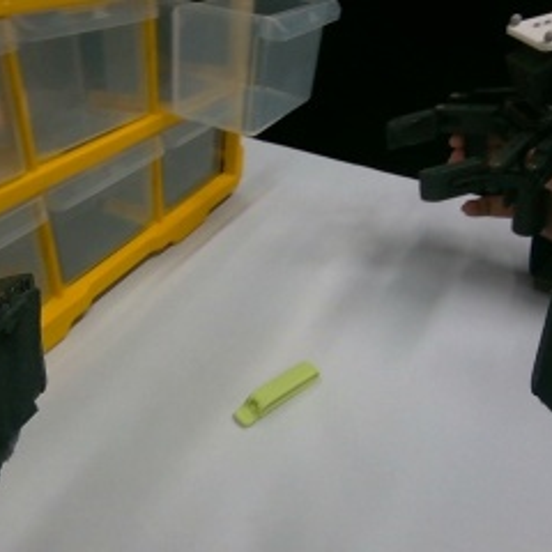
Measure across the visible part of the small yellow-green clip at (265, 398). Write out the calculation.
Real size ≈ 6.3 cm
Edge pixels: (235, 419), (314, 367)
Size in the image = sqrt((314 - 235)^2 + (419 - 367)^2) = 95 px
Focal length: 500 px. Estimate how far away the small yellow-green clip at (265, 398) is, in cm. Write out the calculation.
Depth = focal length * real size / size in the image = 500 * 6.3 / 95 = 33.2 cm
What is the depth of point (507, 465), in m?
0.290
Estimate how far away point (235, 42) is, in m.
0.332
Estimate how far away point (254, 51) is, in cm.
33.0
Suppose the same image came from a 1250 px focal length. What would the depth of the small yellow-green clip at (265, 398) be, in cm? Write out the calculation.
Depth = focal length * real size / size in the image = 1250 * 6.3 / 95 = 82.9 cm
